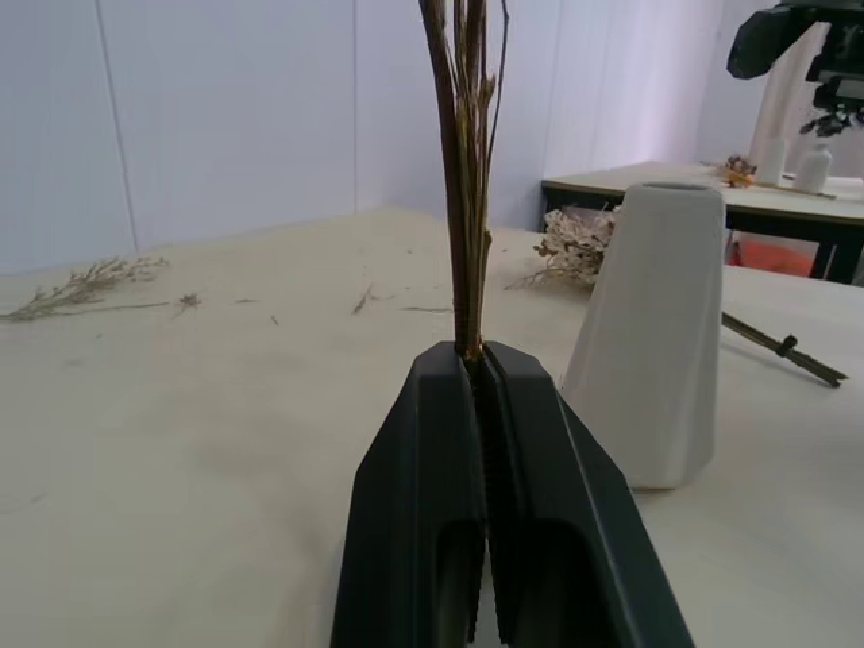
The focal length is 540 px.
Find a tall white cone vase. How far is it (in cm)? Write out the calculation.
Location: (640, 381)
Edges: (581, 332), (719, 339)
Size in pixels = √((719 - 581)² + (339 - 332)²) = 138 px
Physical size ≈ 6.0 cm
Depth = focal length × physical size / size in pixels = 540 × 6.0 / 138 = 23.5 cm
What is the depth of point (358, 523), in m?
0.062
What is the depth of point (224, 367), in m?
0.361
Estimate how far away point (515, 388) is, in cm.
7.4
